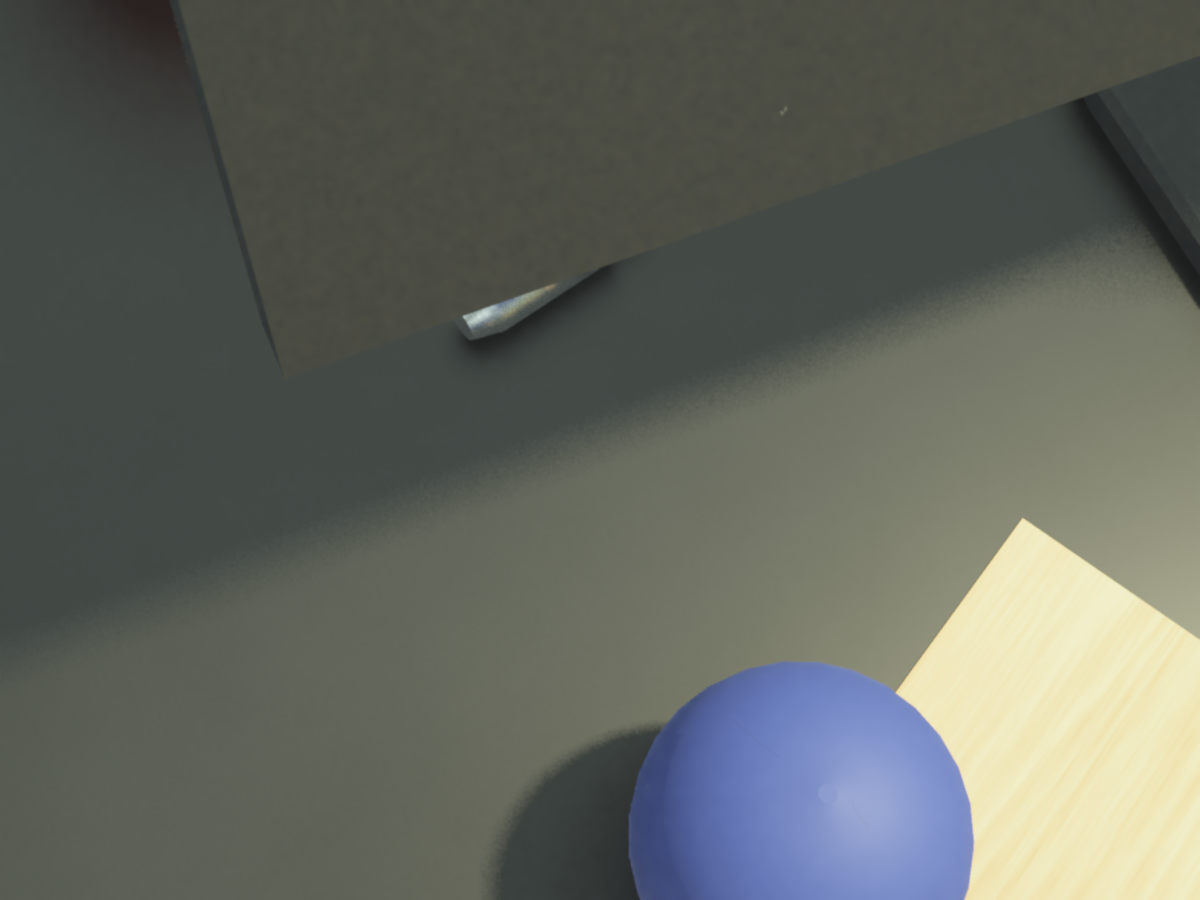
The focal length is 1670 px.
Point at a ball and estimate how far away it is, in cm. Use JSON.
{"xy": [800, 795], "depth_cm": 25.1}
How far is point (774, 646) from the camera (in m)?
0.320
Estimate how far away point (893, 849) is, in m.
0.251
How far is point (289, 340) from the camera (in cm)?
19.2
